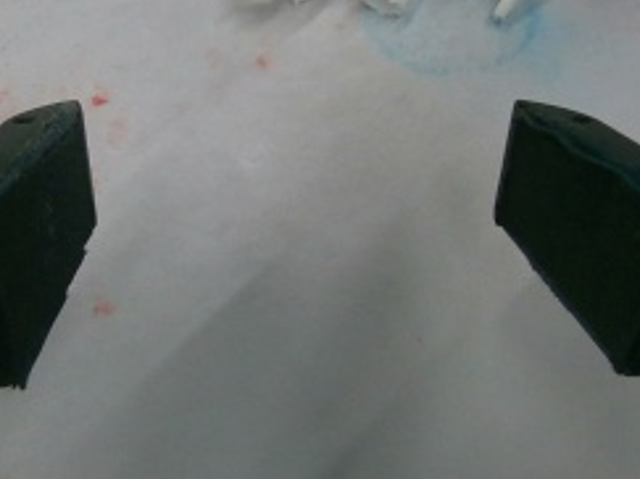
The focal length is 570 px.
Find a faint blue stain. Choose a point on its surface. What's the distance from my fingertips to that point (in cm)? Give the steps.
Where the fingertips would meet: pixel (291, 149), depth ~ 10.8 cm
Faint blue stain: pixel (441, 40), depth ~ 15.0 cm
Ahead = object depth - fingertip depth = 15.0 - 10.8 = 4.2 cm
Right of the fingertips ~ 4.1 cm
Down from the fingertips ~ -3.0 cm
Distance = sqrt(ahead**2 + right**2 + down**2) = sqrt(4.2**2 + 4.1**2 + (-3.0)**2) = 6.6 cm
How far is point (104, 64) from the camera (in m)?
0.162
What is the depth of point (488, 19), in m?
0.151
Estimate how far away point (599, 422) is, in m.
0.105
